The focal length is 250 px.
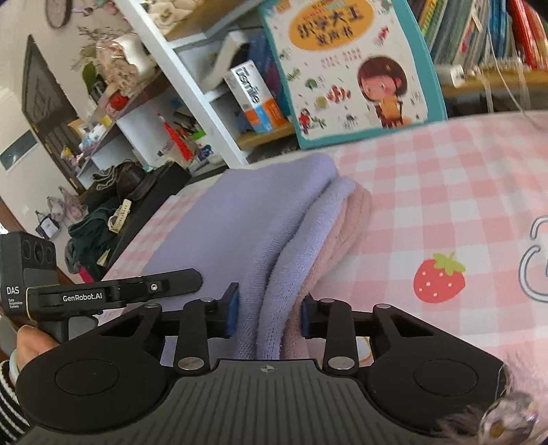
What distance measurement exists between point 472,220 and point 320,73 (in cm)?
30.5

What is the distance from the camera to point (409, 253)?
0.557 ft

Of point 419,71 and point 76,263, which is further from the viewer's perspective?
point 76,263

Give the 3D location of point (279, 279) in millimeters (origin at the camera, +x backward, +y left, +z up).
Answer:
(-121, -7, -25)

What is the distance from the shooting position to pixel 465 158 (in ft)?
0.660

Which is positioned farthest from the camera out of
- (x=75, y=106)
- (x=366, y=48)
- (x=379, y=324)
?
(x=75, y=106)

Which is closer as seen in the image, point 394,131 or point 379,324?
point 379,324

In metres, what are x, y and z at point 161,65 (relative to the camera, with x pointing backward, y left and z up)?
(-0.409, 0.210, 0.329)

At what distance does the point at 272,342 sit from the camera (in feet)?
0.351

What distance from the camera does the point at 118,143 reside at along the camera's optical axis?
103.0cm

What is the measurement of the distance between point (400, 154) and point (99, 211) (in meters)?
0.739

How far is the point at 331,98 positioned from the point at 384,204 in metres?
0.212

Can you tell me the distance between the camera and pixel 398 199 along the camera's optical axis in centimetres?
21.8

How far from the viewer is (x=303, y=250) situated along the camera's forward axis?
5.18 inches

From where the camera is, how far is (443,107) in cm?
24.9

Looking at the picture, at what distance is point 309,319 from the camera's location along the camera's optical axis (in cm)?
9.3

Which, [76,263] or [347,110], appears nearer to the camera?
[347,110]

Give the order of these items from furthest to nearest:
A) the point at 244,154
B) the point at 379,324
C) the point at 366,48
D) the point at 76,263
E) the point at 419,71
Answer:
1. the point at 76,263
2. the point at 244,154
3. the point at 366,48
4. the point at 419,71
5. the point at 379,324

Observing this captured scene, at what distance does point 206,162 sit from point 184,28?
15.41 inches

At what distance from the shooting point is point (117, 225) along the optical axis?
1.880 ft

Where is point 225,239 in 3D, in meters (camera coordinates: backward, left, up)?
(-0.187, 0.030, -0.008)

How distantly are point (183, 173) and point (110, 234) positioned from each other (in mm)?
270

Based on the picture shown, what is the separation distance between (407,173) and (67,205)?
8.949 feet
